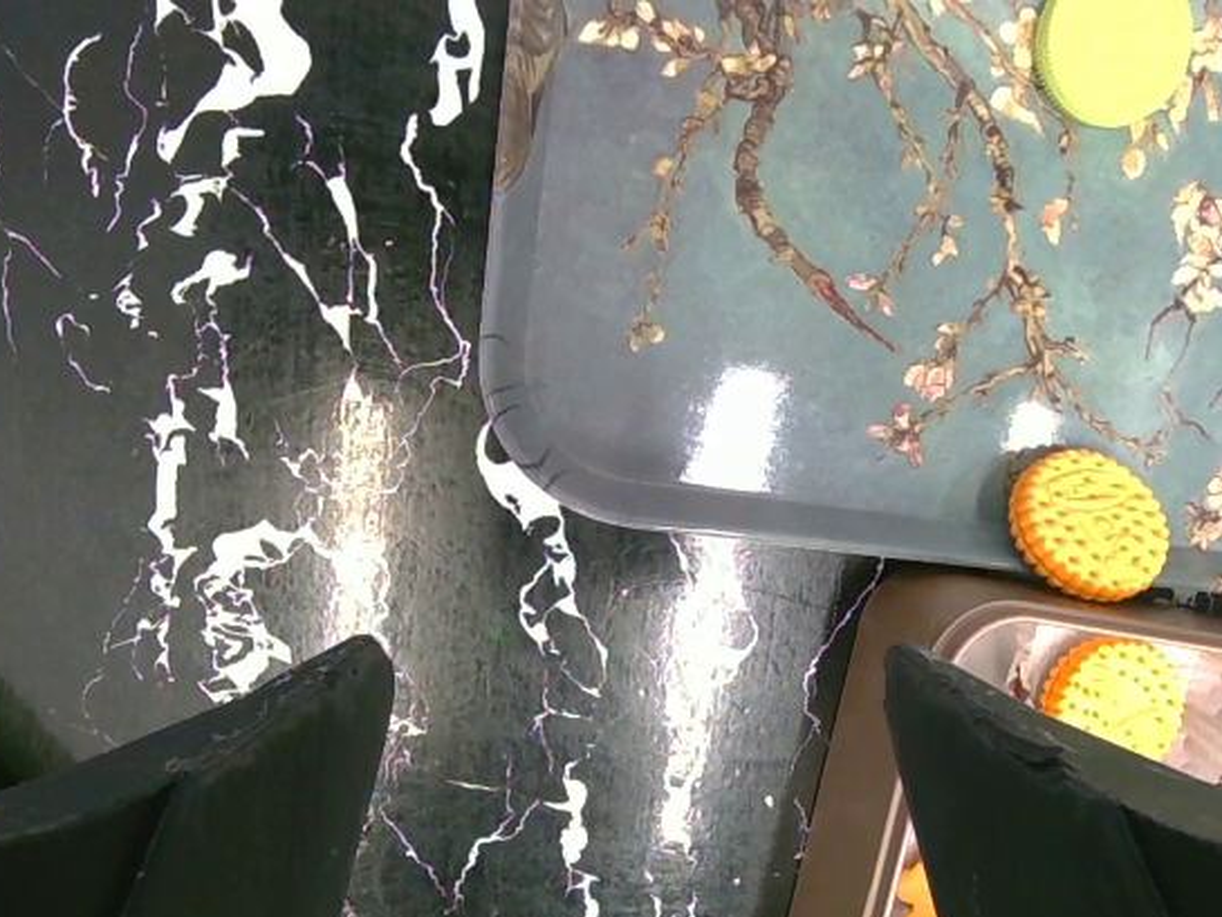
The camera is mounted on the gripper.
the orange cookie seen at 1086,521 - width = 5 centimeters
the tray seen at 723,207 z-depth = 25 centimeters
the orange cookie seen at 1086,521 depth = 25 centimeters
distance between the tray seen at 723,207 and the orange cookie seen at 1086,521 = 14 centimeters
